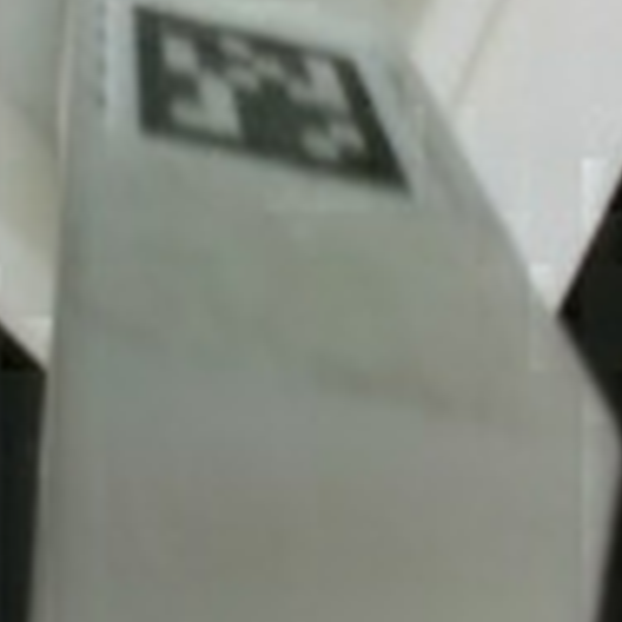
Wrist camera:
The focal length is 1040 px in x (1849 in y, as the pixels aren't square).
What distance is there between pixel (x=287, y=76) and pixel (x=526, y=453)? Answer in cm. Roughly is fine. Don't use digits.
Three centimetres.
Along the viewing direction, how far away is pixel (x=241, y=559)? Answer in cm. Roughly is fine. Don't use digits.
Six centimetres.
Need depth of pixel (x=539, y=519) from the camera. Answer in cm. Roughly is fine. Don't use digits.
Six centimetres.
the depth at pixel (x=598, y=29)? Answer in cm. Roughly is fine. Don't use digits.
Thirteen centimetres.
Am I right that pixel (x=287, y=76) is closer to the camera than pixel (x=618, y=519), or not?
Yes.
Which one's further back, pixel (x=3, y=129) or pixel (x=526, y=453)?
Pixel (x=3, y=129).
